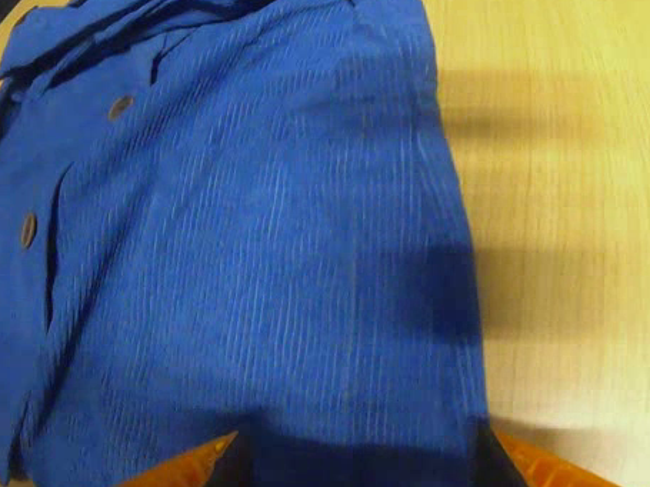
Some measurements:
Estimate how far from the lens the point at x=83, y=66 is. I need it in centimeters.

32 centimeters

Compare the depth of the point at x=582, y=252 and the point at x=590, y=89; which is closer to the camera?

the point at x=582, y=252

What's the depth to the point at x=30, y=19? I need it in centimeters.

35 centimeters

